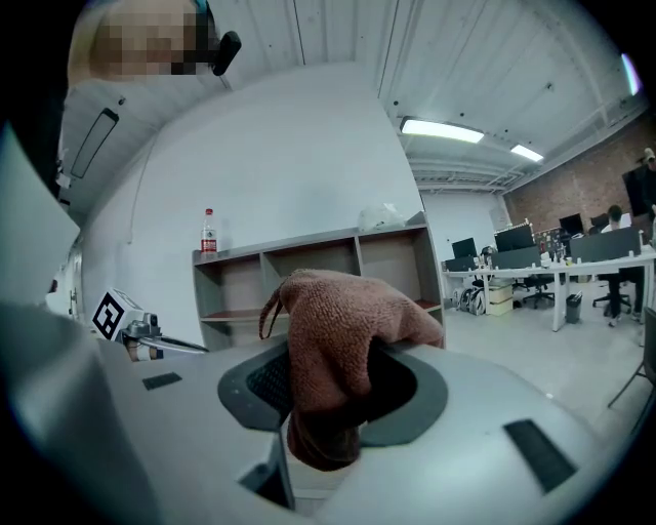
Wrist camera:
What is the depth value of the point at <452, 149>?
(1) 49.7 centimetres
(2) 189.7 centimetres
(3) 97.1 centimetres
2
From this vantage point, how far off is the cloth at <333, 349>?
(1) 4.7 centimetres
(2) 3.1 centimetres
(3) 7.3 centimetres
(4) 11.3 centimetres
3
The point at <270, 191> and the point at <332, 303>: which of them is farther from the lens?
(1) the point at <332, 303>
(2) the point at <270, 191>
2
What depth does the camera see the point at <200, 169> at?
(1) 67.3 centimetres
(2) 29.1 centimetres
(3) 102.4 centimetres
(4) 44.3 centimetres
1
Between the point at <452, 149> and the cloth at <333, 349>, how far is it?
(1) 586.7 centimetres
(2) 336.2 centimetres
2
So how far away from us is the point at <312, 260> in this picture?
(1) 39.9 centimetres
(2) 60.9 centimetres
(3) 26.1 centimetres
(4) 17.1 centimetres
2
Check whether the distance from the camera to the point at <331, 218> exceeds 29 centimetres.
(1) No
(2) Yes
2
In this picture, how far from the camera is the point at <353, 194>?
(1) 33.8 centimetres
(2) 62.9 centimetres
(3) 18.1 centimetres
(4) 117.1 centimetres
2
